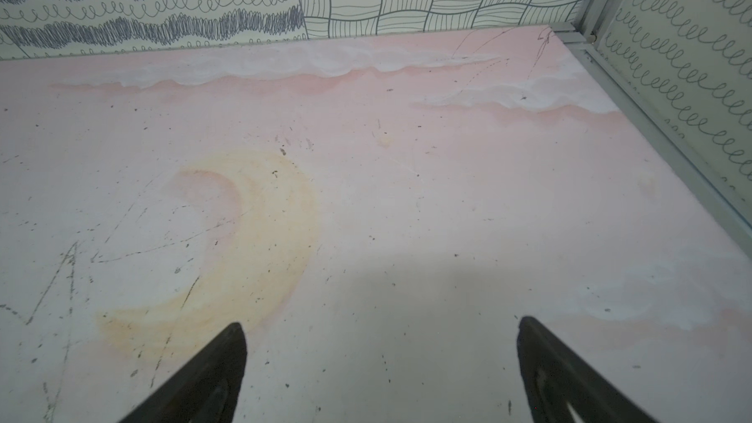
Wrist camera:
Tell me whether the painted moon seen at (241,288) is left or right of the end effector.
left
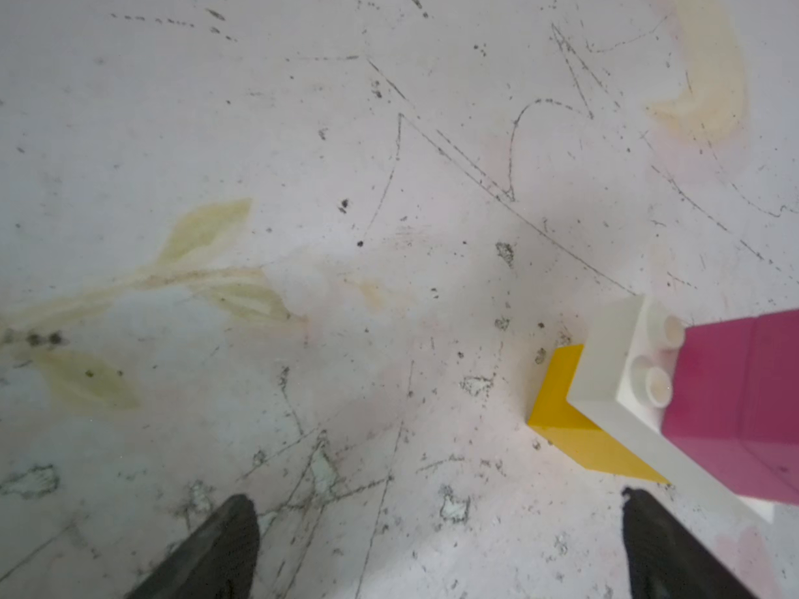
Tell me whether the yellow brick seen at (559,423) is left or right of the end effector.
right
